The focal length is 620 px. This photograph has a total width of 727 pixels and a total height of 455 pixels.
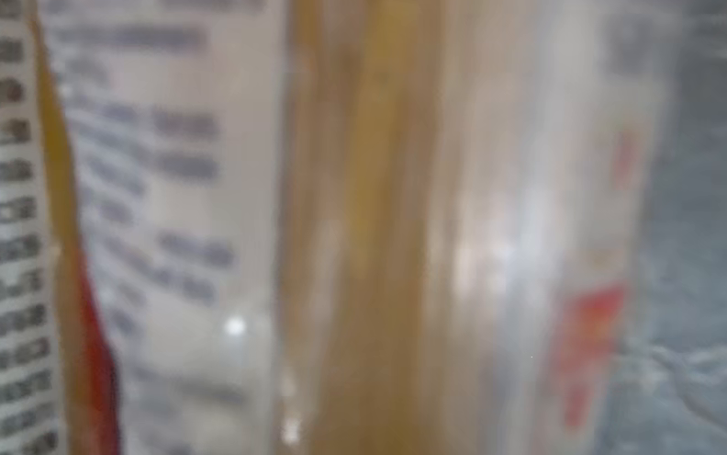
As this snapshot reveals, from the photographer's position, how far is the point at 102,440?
0.094 meters

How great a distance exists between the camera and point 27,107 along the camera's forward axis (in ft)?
0.232

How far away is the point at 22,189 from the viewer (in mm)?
73

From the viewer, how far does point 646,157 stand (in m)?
0.083

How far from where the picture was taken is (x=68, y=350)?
0.275 feet

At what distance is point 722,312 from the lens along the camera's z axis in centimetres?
8.8

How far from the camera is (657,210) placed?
0.085 m

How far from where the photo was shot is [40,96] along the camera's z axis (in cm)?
7.2
